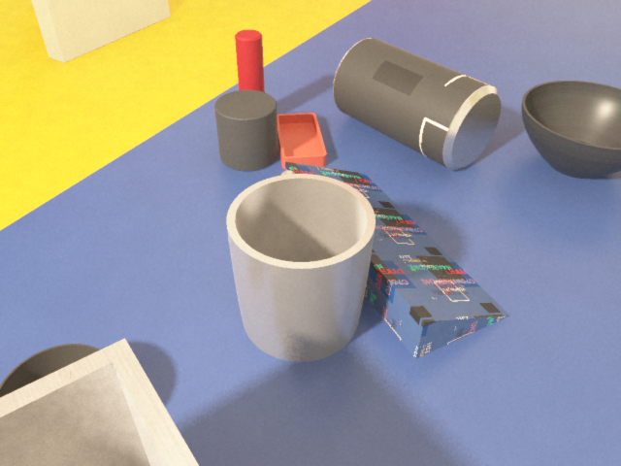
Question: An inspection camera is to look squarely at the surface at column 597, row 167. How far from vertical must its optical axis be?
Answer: ~56°.

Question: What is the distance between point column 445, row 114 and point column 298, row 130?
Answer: ~0.13 m.

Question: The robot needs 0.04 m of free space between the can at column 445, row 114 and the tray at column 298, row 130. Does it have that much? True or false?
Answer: False.

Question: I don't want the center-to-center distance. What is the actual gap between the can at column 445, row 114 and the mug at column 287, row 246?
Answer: ~0.12 m.

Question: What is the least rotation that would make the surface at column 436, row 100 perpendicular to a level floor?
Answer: ~45°.

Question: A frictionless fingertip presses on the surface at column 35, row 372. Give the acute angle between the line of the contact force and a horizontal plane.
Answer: ~19°.

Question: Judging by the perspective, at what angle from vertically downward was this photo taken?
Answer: ~49°.

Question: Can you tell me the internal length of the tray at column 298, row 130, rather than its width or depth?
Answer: ~0.06 m.

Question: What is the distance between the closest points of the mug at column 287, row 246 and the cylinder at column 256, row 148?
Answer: ~0.08 m.

